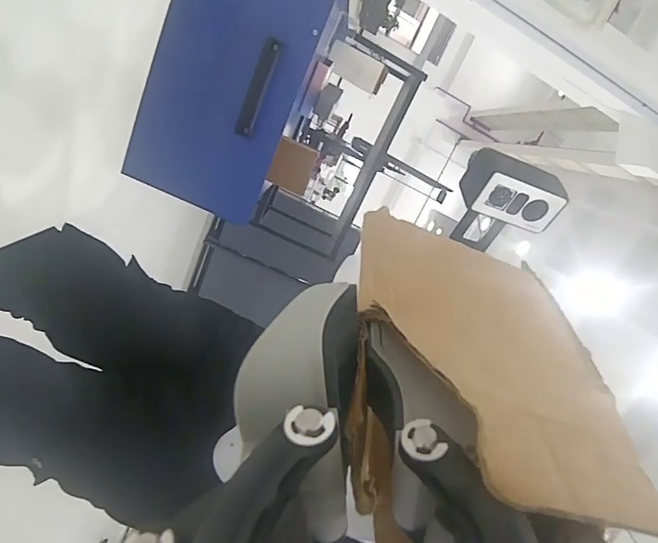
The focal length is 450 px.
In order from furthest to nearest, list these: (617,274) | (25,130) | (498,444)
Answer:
(617,274) > (25,130) > (498,444)

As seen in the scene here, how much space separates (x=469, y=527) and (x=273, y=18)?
69.2 centimetres

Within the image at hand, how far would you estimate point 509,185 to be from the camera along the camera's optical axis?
28.8 centimetres

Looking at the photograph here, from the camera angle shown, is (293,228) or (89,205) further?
(293,228)

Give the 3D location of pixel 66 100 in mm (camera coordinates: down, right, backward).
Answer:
(-145, -224, -408)

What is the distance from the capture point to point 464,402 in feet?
0.288

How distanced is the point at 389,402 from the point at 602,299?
781.6 centimetres

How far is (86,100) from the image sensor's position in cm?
44.0

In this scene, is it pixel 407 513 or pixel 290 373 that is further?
pixel 290 373

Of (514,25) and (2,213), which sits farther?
(514,25)

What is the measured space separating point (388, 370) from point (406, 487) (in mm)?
28

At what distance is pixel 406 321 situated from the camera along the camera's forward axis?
110 millimetres

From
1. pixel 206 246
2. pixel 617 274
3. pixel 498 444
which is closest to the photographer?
pixel 498 444

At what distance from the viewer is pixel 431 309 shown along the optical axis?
0.383 feet

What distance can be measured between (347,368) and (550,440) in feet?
0.162

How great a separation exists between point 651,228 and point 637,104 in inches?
70.79

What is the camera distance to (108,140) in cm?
51.4

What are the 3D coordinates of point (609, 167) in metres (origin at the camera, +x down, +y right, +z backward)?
(-1.611, 4.290, -6.573)

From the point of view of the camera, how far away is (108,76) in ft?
1.513

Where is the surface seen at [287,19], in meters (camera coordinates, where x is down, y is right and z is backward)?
(-0.338, -0.055, -0.641)

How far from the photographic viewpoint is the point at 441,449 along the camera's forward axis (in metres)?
0.081

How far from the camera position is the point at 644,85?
5771mm

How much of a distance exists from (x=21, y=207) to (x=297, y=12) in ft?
1.434
